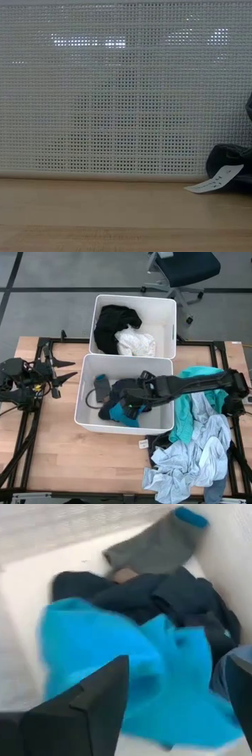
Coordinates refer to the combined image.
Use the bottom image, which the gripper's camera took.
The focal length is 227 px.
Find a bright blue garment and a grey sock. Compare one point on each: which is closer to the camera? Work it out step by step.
Bright blue garment: at (95, 640), depth ≈ 14.9 cm
Grey sock: at (158, 542), depth ≈ 31.1 cm
Compare the depths: 14.9 < 31.1
Answer: bright blue garment
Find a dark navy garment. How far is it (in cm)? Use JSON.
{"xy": [165, 598], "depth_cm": 23.4}
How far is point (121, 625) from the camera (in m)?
0.16
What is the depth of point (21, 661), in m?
0.26
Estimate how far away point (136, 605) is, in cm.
24.2
